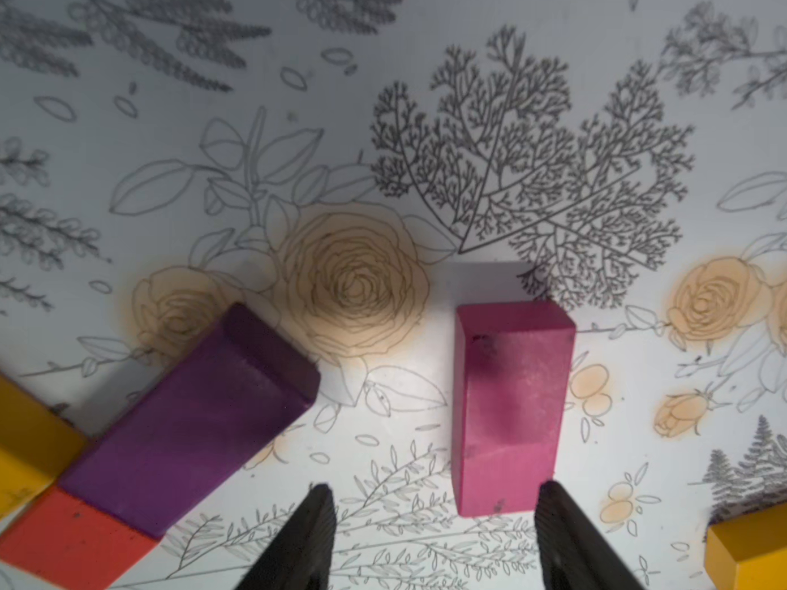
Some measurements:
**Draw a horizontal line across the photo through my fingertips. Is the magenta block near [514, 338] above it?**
Yes.

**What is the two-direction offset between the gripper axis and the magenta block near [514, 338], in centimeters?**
Move 2.0cm to the right and 3.5cm up.

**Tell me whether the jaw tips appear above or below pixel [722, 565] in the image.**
In the image, the jaw tips are above pixel [722, 565].

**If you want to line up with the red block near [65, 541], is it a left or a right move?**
I'd say left.

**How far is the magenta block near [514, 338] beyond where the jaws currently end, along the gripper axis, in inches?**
The magenta block near [514, 338]: 0.6in.

